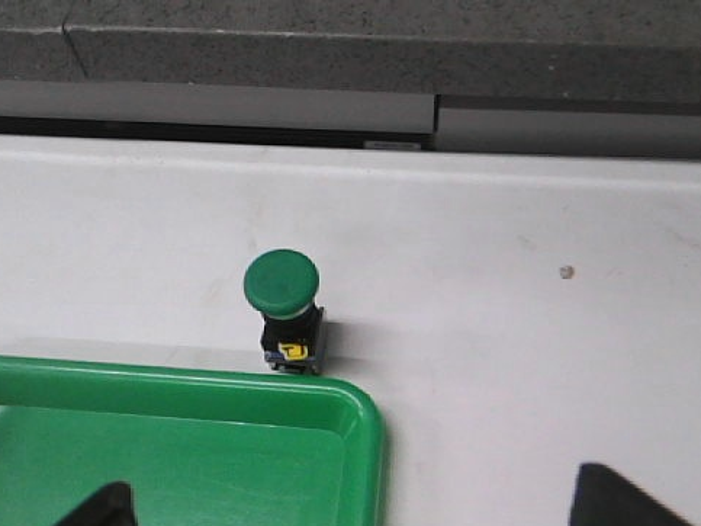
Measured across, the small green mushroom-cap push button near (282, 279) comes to 0.04 meters.
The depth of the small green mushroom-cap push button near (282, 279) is 0.35 meters.
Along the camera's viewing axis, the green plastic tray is 0.39 meters out.
